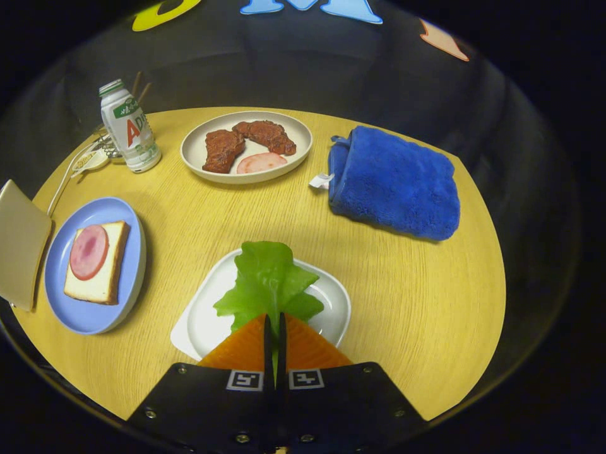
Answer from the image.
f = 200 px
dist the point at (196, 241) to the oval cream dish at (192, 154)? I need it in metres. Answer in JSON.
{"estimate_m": 0.172}
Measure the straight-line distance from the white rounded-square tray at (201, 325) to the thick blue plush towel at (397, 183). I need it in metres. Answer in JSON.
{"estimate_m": 0.260}
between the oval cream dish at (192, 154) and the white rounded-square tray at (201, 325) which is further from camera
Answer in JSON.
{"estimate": "oval cream dish"}
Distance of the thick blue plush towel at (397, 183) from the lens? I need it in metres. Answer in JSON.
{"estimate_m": 0.207}
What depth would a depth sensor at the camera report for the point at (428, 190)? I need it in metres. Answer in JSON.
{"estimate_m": 0.209}
